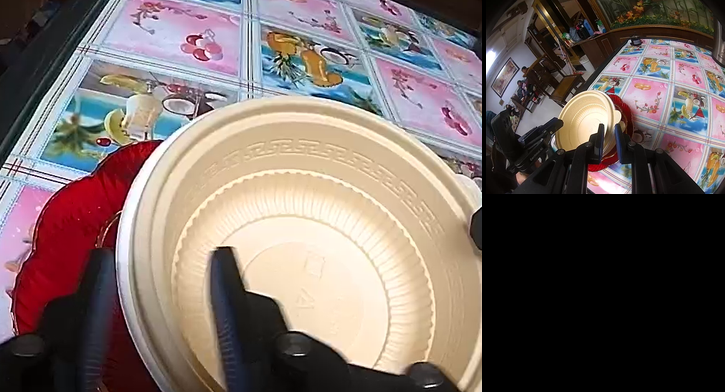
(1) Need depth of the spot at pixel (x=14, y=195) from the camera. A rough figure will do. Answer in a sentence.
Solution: Judging by eye, the spot at pixel (x=14, y=195) is 23 cm from the camera.
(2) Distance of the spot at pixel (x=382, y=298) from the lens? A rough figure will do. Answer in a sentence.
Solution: The depth at the spot at pixel (x=382, y=298) is 18 cm.
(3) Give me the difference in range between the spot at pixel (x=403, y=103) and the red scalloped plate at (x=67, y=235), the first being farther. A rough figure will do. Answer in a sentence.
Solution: The depth of the spot at pixel (x=403, y=103) minus the depth of the red scalloped plate at (x=67, y=235) comes out to 27 cm.
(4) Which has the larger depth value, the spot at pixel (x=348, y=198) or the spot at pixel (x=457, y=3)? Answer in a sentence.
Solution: Between the spot at pixel (x=348, y=198) and the spot at pixel (x=457, y=3), the more distant from the lens is the spot at pixel (x=457, y=3).
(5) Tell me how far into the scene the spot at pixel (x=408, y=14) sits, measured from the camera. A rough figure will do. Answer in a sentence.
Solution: The z-distance from the camera to the spot at pixel (x=408, y=14) is 67 cm.
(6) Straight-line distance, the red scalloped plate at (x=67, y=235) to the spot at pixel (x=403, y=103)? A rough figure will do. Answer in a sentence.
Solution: The red scalloped plate at (x=67, y=235) and the spot at pixel (x=403, y=103) are 38 cm apart.
